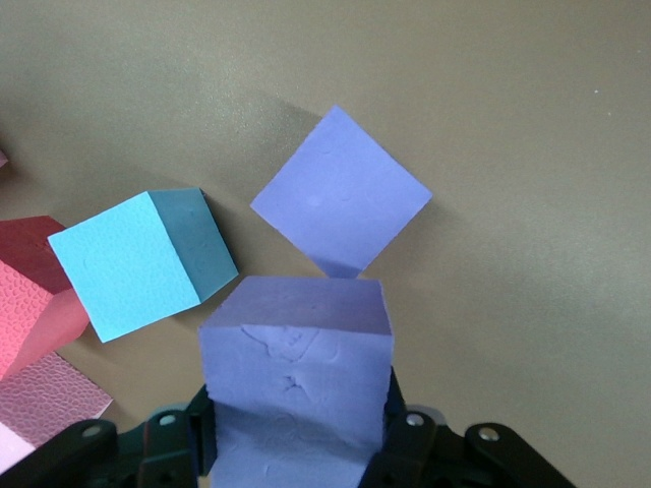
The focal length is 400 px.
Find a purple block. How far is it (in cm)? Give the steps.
Location: (342, 197)
Edge pixels: (296, 246), (383, 150)
Span in pixels = sqrt((383 - 296)^2 + (246 - 150)^2) = 130 px
Real span: about 5.9 cm
Depth = focal length * real span / span in pixels = 400 * 5.9 / 130 = 18.2 cm
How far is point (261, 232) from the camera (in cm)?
24.6
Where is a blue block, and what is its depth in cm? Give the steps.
Location: (143, 261)
Edge pixels: (76, 292), (215, 227)
Span in pixels = sqrt((215 - 76)^2 + (292 - 227)^2) = 153 px
Real span: about 8.0 cm
Depth = focal length * real span / span in pixels = 400 * 8.0 / 153 = 20.9 cm
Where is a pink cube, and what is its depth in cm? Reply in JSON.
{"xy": [44, 315], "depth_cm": 20.3}
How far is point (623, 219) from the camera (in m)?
0.23
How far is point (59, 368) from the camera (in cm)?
26.2
